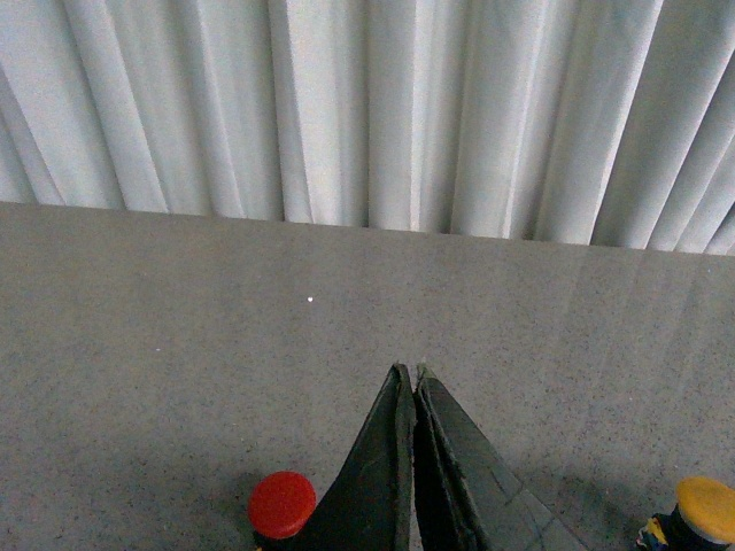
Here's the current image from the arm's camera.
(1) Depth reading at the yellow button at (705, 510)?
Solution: approx. 24.9 centimetres
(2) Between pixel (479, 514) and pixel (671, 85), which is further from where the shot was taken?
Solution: pixel (671, 85)
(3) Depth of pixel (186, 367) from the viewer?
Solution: approx. 44.3 centimetres
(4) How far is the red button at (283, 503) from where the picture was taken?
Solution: approx. 25.0 centimetres
